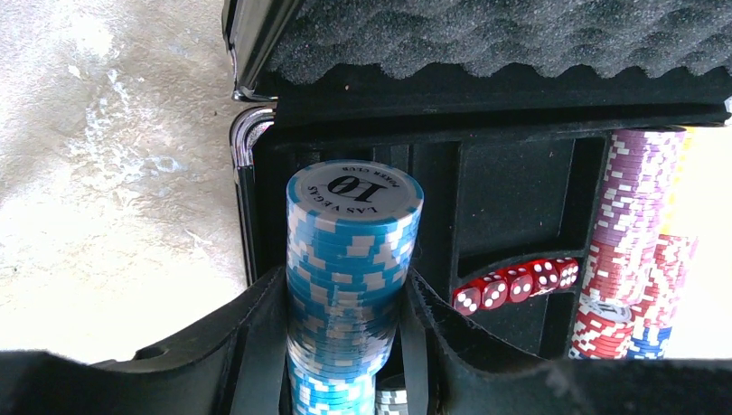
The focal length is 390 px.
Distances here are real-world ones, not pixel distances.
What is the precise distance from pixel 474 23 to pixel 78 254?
0.558ft

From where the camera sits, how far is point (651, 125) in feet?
0.665

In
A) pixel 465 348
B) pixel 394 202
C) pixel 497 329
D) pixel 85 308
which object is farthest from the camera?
pixel 497 329

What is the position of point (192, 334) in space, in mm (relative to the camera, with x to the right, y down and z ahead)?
(-38, 27, 83)

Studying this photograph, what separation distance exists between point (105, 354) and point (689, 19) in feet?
0.925

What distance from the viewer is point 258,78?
11.4cm

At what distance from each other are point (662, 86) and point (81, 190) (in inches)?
10.60

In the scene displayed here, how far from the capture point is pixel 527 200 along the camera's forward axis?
228 millimetres

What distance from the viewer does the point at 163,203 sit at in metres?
0.158

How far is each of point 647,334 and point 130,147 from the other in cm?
32.3

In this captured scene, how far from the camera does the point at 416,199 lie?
0.112 meters

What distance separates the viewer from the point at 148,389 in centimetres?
4.8

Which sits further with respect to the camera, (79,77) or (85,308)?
(85,308)

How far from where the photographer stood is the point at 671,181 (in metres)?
0.213

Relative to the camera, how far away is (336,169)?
123 mm

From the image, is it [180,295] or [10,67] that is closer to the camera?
[10,67]

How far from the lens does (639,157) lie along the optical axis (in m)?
0.208

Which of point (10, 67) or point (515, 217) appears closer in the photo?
point (10, 67)

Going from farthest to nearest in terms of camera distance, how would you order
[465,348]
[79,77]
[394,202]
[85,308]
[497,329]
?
[497,329] > [85,308] > [79,77] > [394,202] > [465,348]

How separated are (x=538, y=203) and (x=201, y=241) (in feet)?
0.613

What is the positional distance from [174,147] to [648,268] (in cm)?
26.4

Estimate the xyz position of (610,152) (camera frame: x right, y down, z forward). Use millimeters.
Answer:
(138, -31, 217)

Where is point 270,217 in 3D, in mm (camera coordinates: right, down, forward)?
(-35, 4, 144)
